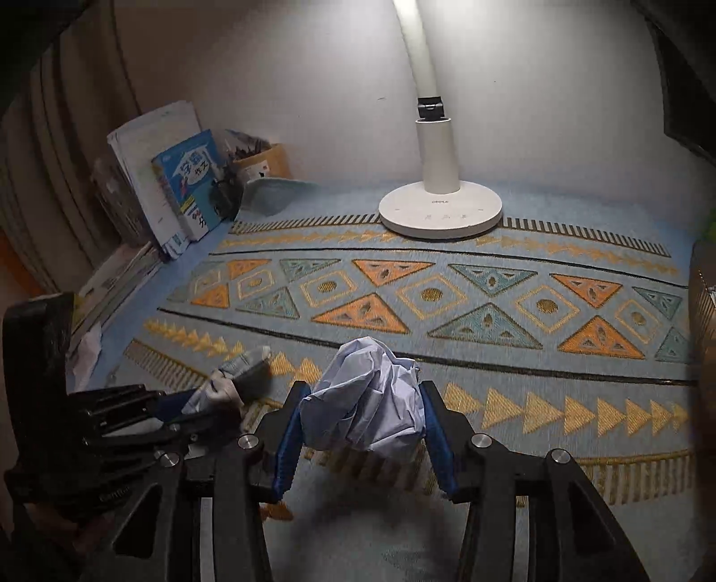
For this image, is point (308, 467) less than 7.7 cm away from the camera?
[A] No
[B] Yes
[A] No
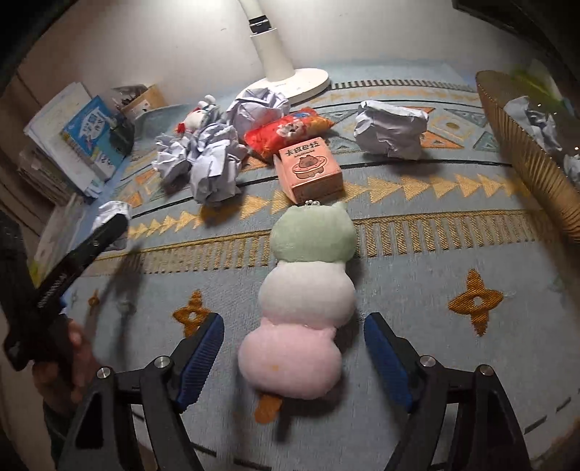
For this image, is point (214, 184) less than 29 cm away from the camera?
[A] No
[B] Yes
[B] Yes
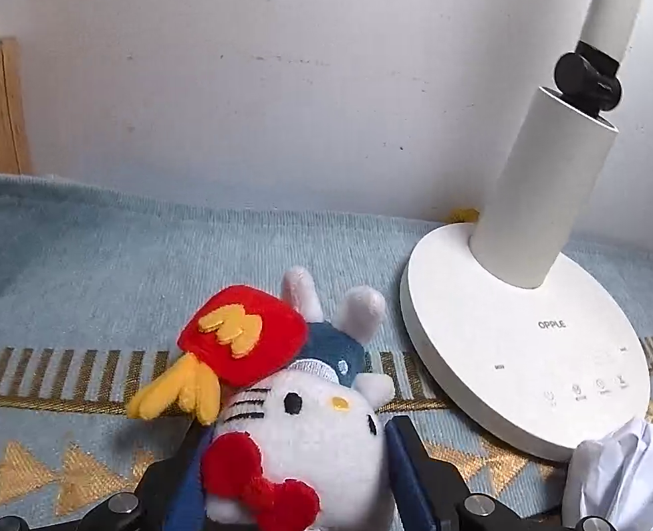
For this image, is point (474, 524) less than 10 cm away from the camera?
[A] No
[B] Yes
[B] Yes
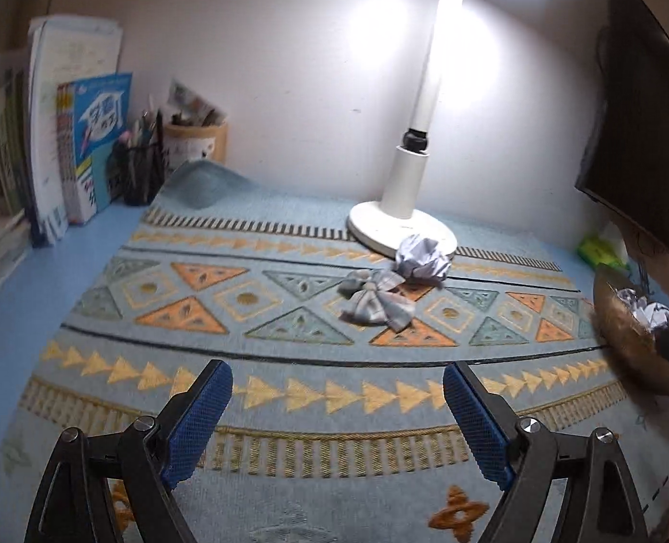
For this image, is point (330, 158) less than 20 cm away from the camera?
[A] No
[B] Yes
[A] No
